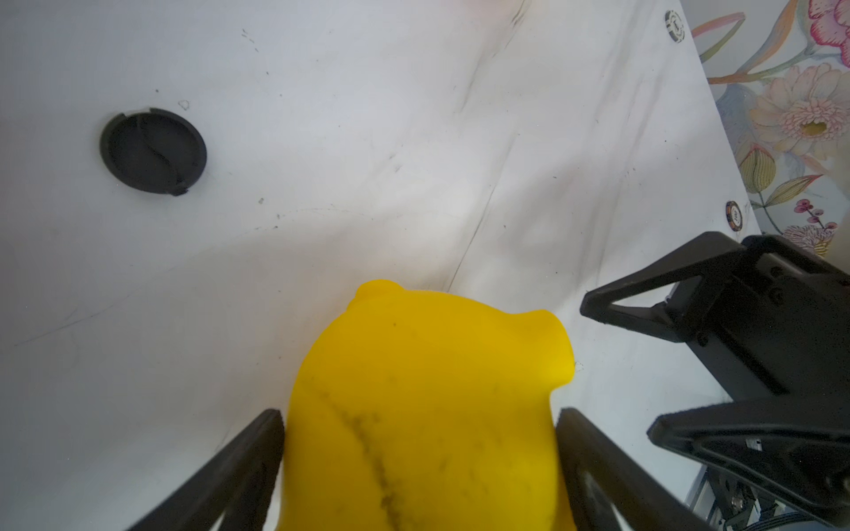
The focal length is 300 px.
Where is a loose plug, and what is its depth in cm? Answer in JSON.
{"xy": [154, 151], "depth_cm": 12.9}
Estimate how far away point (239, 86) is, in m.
0.152
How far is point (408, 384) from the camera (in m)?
0.080
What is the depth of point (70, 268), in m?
0.117
